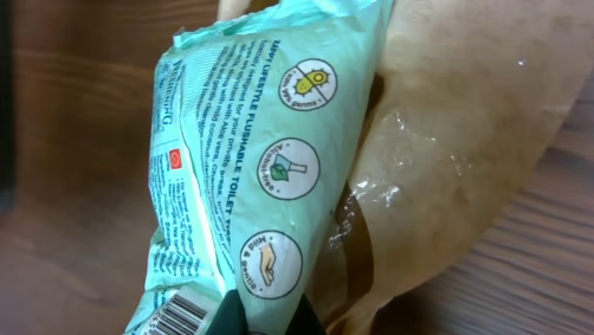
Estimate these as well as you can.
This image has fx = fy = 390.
Q: I wonder if point (374,118) is further away from the camera than point (79,129).
A) No B) Yes
A: A)
Q: How much distance separates the camera from point (233,153)?
A) 100 millimeters B) 173 millimeters
A: A)
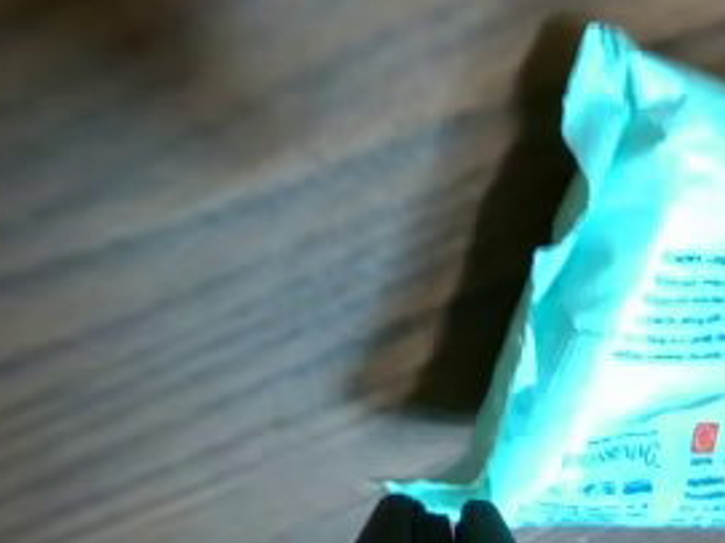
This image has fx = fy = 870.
Q: How much distance separates the camera from point (327,209)?
A) 62 millimeters B) 32 millimeters C) 120 millimeters D) 17 millimeters
A: C)
